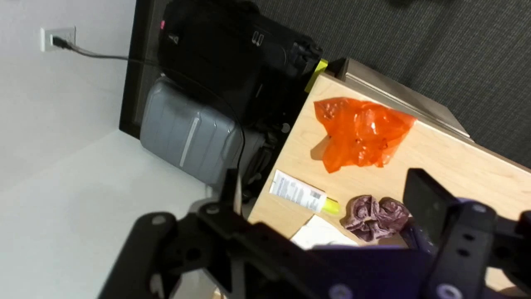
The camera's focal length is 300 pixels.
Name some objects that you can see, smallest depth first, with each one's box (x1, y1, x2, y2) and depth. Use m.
- orange plastic bag: [314, 97, 416, 173]; 0.452 m
- purple scrunchie: [340, 195, 410, 242]; 0.525 m
- white paper: [269, 169, 326, 212]; 0.558 m
- white paper: [291, 215, 358, 250]; 0.579 m
- black power cord: [52, 37, 246, 174]; 0.951 m
- white wall outlet: [40, 27, 76, 52]; 0.982 m
- black suitcase: [158, 0, 322, 125]; 1.103 m
- gray suitcase: [140, 77, 265, 188]; 1.327 m

